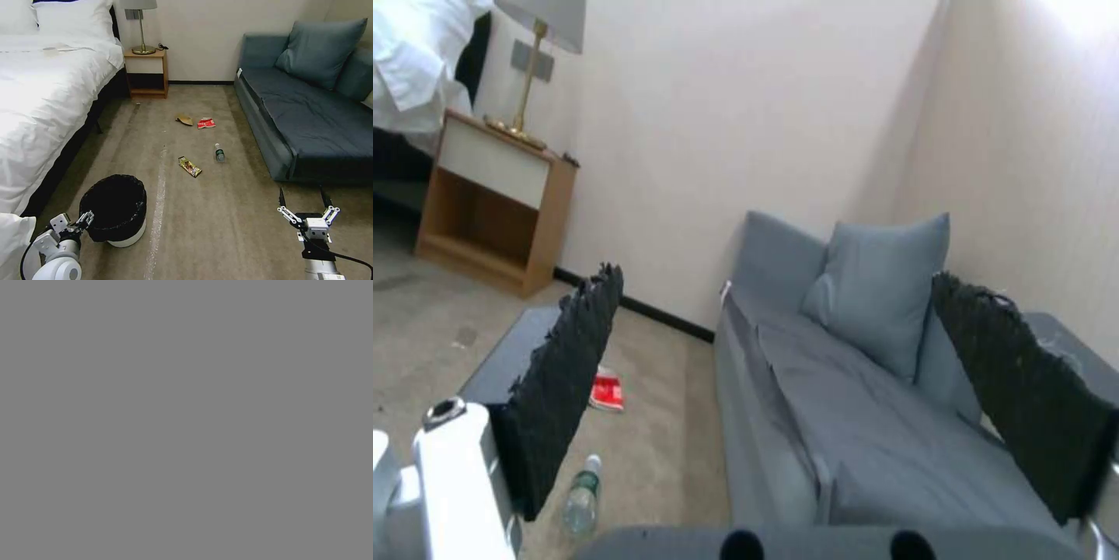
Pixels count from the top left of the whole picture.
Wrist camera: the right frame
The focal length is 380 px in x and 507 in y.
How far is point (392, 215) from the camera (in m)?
1.690
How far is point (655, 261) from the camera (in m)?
1.939
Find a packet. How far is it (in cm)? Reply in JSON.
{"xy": [606, 390], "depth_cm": 110.9}
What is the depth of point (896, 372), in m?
1.351
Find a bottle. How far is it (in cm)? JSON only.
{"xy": [582, 498], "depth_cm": 68.2}
